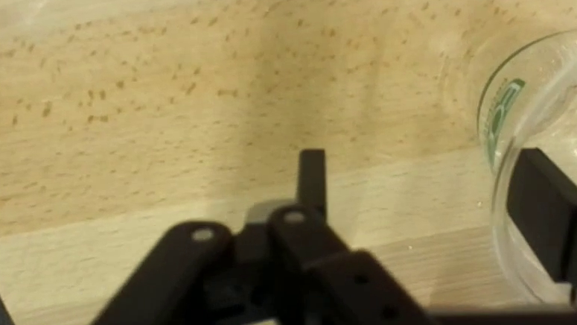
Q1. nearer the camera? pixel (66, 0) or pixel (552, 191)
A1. pixel (552, 191)

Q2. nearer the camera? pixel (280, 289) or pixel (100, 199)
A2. pixel (280, 289)

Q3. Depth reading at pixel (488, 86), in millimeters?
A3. 227

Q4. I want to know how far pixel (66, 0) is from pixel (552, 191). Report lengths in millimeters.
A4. 194

